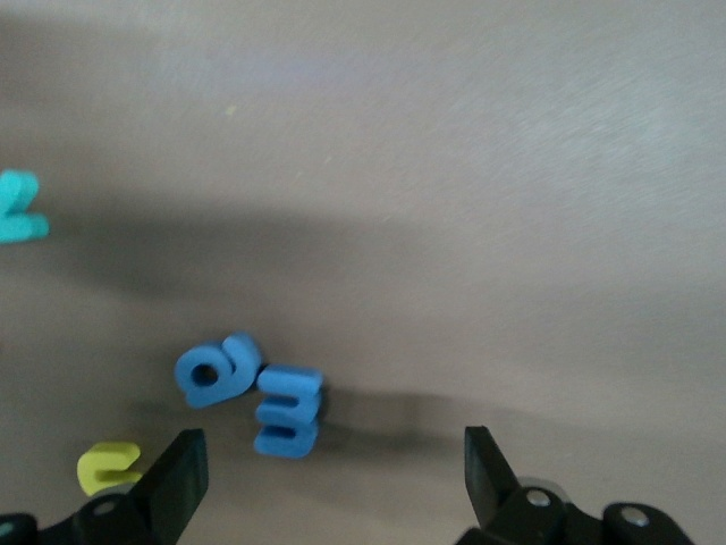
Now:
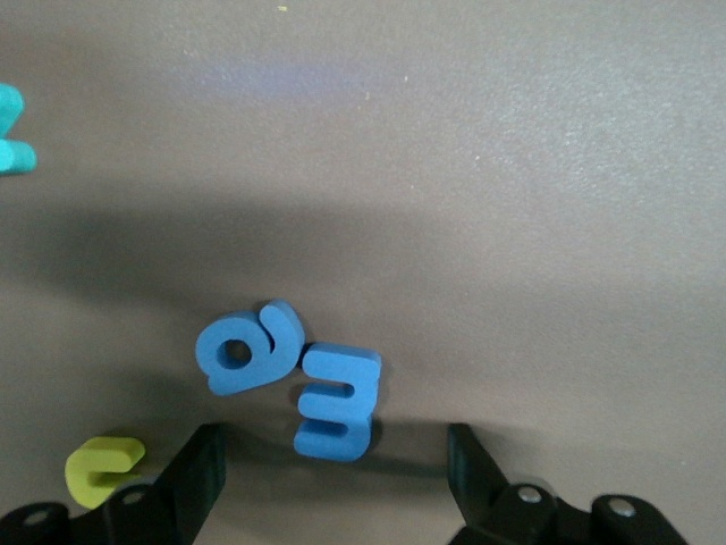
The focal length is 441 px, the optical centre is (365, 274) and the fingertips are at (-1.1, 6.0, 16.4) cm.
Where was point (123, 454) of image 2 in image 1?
[122, 456]
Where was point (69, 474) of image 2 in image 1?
[80, 471]
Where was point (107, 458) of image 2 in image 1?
[109, 459]
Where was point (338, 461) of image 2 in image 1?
[292, 457]
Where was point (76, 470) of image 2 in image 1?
[85, 469]
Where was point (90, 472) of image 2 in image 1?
[96, 470]
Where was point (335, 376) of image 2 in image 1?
[283, 392]
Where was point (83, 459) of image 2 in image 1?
[90, 460]
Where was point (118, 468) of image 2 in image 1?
[118, 467]
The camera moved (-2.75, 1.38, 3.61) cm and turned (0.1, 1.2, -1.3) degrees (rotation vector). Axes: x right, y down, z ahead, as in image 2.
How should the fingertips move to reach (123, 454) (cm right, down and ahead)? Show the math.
In image 1: (122, 456)
Lens distortion: small
Corrected for the turn = (122, 456) rotated by (-0.1, -1.2, 1.3) degrees = (105, 453)
Disparity in x = 105 − 123 = -18 px
Pixels from centre = 105 − 365 = -260 px
Depth = (focal length × move right − pixels from centre × move ahead) / disparity = (441 × (-2.75) − (-260) × 3.61) / (-18) = (-1212.75 − (-938.6)) / (-18) = -274.15 / (-18) = 15.2 cm
Right of the camera ≈ -8.5 cm
Down from the camera ≈ 6.3 cm
Offset = (right, down, depth) − fingertips = (-8.5, 6.3, 15.2) − (-1.1, 6.0, 16.4) = (-7.4, 0.3, -1.2) cm
Between the fingers? no
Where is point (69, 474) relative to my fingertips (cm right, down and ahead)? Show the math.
In image 1: (80, 471)
Lens distortion: small
Corrected for the turn = (80, 471) rotated by (-0.1, -1.2, 1.3) degrees = (62, 468)
Disparity in x = 62 − 69 = -7 px, too small to triangulate
Estimated depth ≈ 14.7 cm
Right of the camera ≈ -10.0 cm
Down from the camera ≈ 6.8 cm
Offset = (right, down, depth) − fingertips = (-10.0, 6.8, 14.7) − (-1.1, 6.0, 16.4) = (-8.9, 0.8, -1.7) cm
Between the fingers? no
